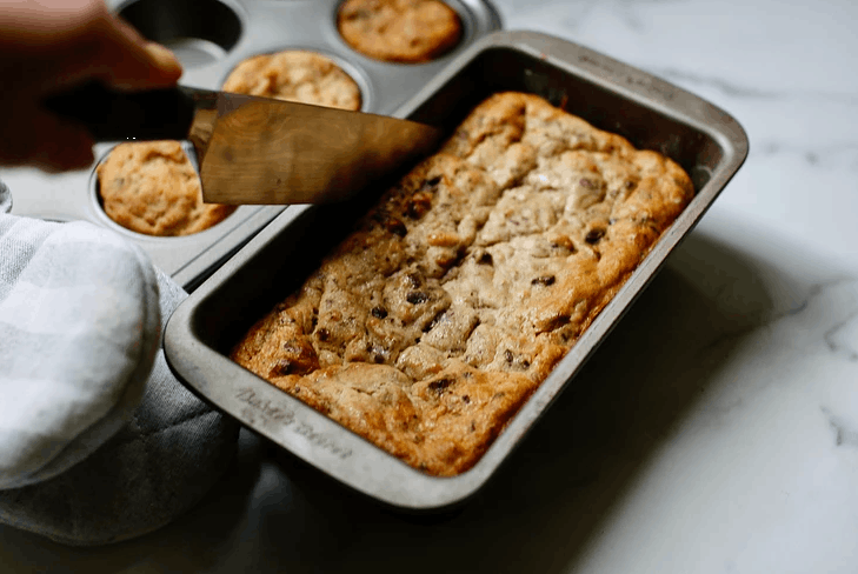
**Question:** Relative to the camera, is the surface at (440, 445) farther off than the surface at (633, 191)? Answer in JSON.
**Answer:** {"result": false}

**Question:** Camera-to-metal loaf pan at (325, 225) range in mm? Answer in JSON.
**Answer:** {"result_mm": 455}

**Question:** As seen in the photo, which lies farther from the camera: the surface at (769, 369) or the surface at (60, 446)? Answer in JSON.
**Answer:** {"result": "surface at (769, 369)"}

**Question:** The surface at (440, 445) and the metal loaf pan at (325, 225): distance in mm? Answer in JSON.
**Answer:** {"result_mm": 114}

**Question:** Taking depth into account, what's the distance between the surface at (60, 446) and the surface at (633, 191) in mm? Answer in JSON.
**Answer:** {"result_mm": 259}

